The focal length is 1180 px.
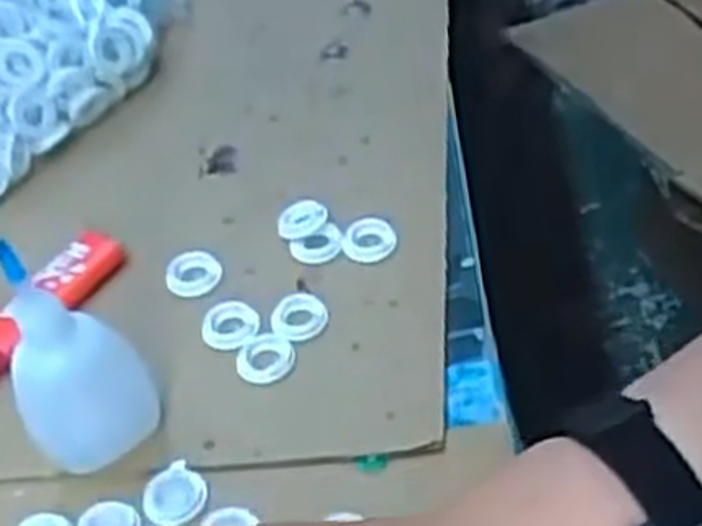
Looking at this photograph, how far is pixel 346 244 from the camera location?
1.727 ft

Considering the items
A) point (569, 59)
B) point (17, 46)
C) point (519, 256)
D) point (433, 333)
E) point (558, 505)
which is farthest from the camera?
point (519, 256)

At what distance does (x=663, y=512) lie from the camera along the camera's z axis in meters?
0.338

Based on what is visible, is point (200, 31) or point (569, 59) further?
point (569, 59)

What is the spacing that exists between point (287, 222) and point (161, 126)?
3.94 inches

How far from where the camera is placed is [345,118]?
585 mm

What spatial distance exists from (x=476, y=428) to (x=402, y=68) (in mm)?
229

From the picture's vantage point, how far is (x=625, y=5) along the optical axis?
105.5 centimetres

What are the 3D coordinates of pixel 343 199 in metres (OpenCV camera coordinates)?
(-0.002, -0.029, 0.544)

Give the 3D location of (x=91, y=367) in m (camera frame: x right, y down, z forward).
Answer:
(-0.090, 0.038, 0.442)

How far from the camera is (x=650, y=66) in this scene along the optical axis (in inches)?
38.93

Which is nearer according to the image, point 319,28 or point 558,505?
point 558,505

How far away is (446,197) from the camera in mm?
546

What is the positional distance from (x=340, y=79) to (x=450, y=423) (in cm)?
21.9

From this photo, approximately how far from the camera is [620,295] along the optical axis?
4.557 feet

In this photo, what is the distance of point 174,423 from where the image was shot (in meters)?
0.478

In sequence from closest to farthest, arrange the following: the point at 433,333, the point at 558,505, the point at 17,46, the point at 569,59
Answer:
the point at 558,505, the point at 433,333, the point at 17,46, the point at 569,59

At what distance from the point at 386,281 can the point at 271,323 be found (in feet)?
0.168

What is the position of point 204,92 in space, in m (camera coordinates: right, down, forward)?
(-0.069, -0.082, 0.601)

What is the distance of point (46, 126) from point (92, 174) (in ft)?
0.101

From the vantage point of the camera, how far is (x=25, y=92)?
578mm

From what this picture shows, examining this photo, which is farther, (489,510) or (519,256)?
(519,256)

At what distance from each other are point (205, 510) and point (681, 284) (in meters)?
1.036
